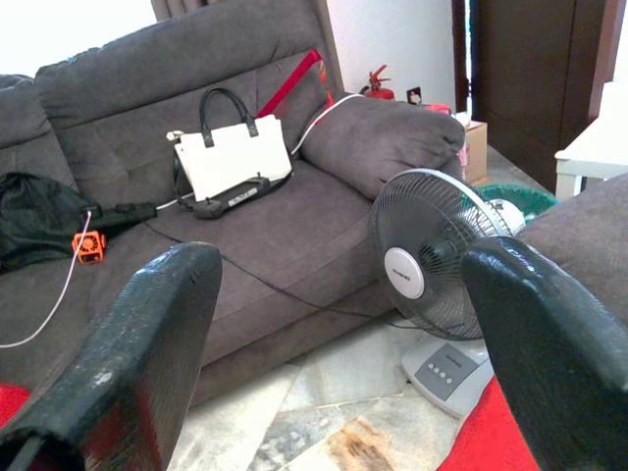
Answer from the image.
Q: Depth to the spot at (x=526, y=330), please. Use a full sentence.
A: The spot at (x=526, y=330) lies at roughly 0.07 metres from the camera.
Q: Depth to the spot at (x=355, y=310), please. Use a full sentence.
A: The spot at (x=355, y=310) lies at roughly 1.05 metres from the camera.
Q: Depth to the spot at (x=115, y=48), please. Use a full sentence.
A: The spot at (x=115, y=48) lies at roughly 1.17 metres from the camera.
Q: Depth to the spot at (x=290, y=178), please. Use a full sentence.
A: The spot at (x=290, y=178) lies at roughly 1.13 metres from the camera.
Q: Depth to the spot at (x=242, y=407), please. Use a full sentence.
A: The spot at (x=242, y=407) lies at roughly 1.06 metres from the camera.
